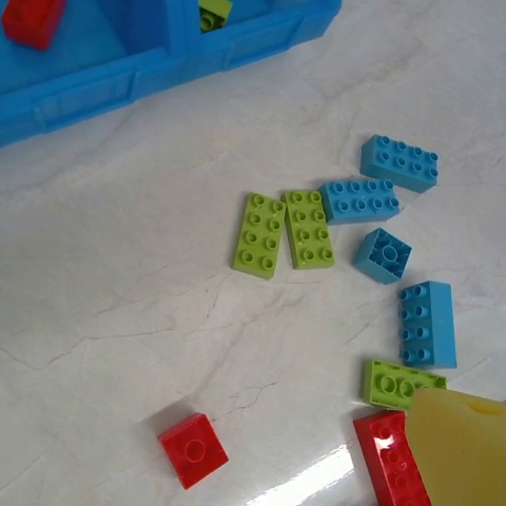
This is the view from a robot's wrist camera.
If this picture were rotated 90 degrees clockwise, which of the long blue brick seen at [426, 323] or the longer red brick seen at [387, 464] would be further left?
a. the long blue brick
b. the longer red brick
b.
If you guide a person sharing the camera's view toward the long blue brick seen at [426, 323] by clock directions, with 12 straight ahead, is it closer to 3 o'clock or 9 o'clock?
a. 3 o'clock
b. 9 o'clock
a.
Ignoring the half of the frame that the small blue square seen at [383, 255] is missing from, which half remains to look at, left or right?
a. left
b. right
b.
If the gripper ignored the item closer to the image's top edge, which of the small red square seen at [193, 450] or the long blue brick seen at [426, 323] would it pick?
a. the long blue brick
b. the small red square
b.
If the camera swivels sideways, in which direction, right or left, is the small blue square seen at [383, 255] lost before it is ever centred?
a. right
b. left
b.
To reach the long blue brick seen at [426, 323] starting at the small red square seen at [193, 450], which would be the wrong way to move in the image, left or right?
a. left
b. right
a.
